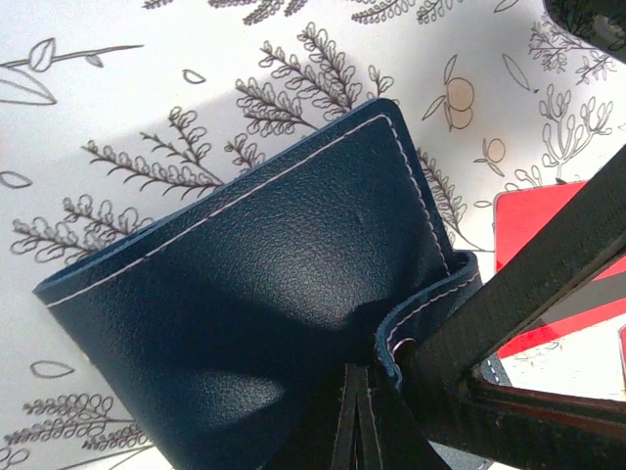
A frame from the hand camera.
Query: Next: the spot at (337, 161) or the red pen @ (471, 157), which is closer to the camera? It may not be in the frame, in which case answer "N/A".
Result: N/A
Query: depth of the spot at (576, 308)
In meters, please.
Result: 0.142
